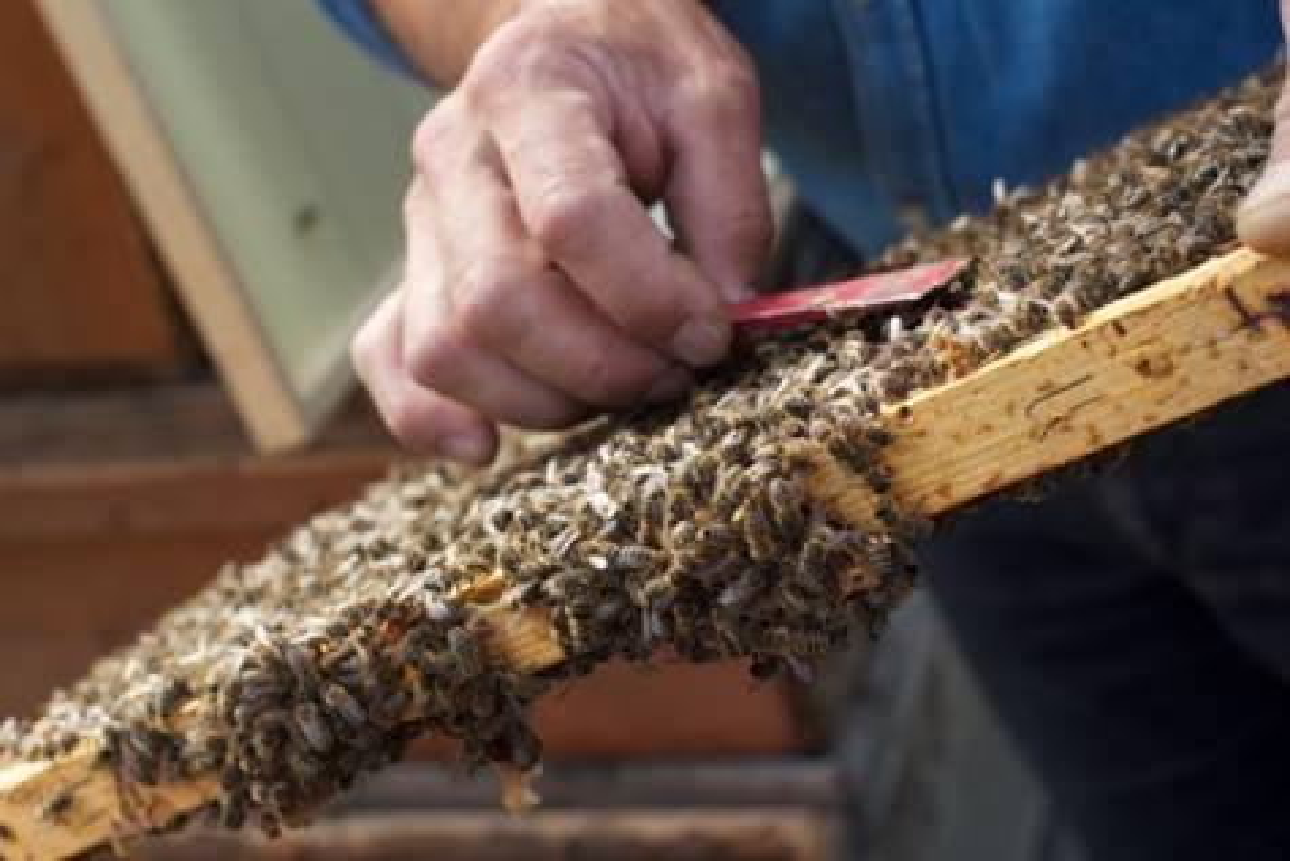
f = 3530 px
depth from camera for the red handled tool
0.939 m.
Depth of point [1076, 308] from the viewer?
0.830 m.
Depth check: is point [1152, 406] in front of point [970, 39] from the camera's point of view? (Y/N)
Y.
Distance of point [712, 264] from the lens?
1.001 m.
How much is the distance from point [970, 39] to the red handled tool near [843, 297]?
0.189 m.
